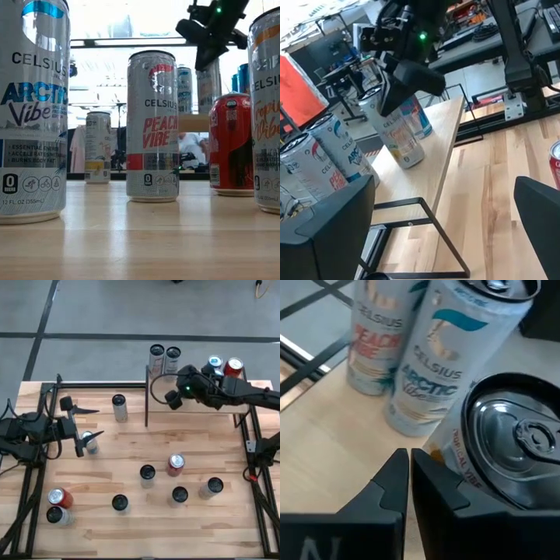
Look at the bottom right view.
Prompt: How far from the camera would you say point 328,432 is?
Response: 22.7 cm.

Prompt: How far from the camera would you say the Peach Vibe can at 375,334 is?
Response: 18.9 cm.

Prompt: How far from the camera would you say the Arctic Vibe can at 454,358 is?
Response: 15.5 cm.

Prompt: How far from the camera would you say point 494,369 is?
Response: 184.9 cm.

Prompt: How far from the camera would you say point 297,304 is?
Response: 162.0 cm.

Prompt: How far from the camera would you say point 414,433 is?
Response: 24.1 cm.

